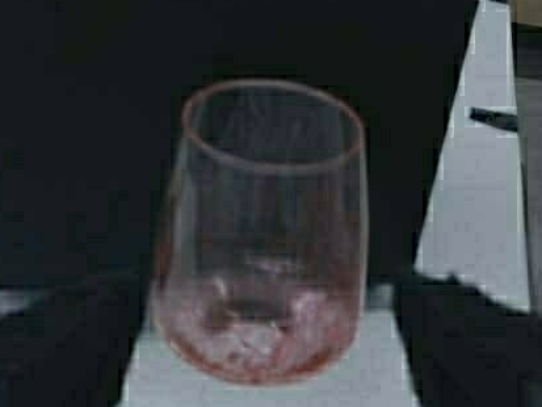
From where the picture was taken, pixel (104, 185) is about 50 cm away.
The estimated distance from pixel (453, 215) to pixel (425, 164) is 13 cm.
The real-world distance between pixel (104, 185) and pixel (49, 229) is approximately 4 cm.
Comparing pixel (453, 215) with pixel (425, 164), the nearer to the camera is pixel (425, 164).
Pixel (143, 257) has a depth from the camera of 52 cm.
A straight line from pixel (20, 158) to pixel (226, 389) would be 17 cm long.
The picture puts pixel (49, 229) at a depth of 50 cm.
